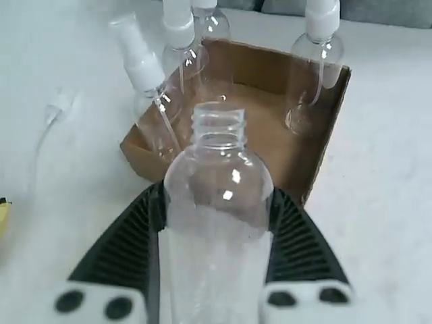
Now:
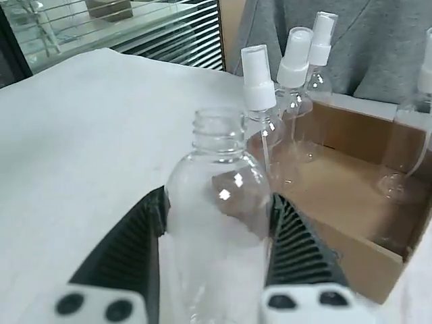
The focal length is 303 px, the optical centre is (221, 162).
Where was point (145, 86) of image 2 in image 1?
[30, 31]
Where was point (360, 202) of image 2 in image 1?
[272, 146]
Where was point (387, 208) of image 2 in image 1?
[294, 148]
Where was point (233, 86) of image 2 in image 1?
[135, 18]
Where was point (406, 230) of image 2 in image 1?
[310, 167]
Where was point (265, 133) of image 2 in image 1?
[163, 108]
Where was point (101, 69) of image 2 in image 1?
out of view
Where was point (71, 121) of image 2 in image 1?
out of view
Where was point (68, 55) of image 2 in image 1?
out of view
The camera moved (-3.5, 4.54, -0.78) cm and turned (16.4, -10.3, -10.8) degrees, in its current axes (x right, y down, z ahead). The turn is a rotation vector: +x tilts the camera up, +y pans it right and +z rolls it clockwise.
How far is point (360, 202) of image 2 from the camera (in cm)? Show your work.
In image 1: (272, 146)
Lens distortion: small
Corrected for the turn = (272, 146) rotated by (-16.4, 10.3, 10.8) degrees = (327, 252)
Parallax in y = 252 - 202 = 50 px
Pixels from centre = 252 - 162 = 90 px
Depth = (focal length * move down - pixels from centre * move ahead) / parallax = (303 * 4.54 - 90 * (-0.78)) / 50 = (1375.62 - (-70.2)) / 50 = 1445.82 / 50 = 28.9 cm
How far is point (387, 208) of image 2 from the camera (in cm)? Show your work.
In image 1: (294, 148)
Lens distortion: small
Corrected for the turn = (294, 148) rotated by (-16.4, 10.3, 10.8) degrees = (352, 259)
Parallax in y = 259 - 208 = 51 px
Pixels from centre = 259 - 162 = 97 px
Depth = (focal length * move down - pixels from centre * move ahead) / parallax = (303 * 4.54 - 97 * (-0.78)) / 51 = (1375.62 - (-75.66)) / 51 = 1451.28 / 51 = 28.5 cm
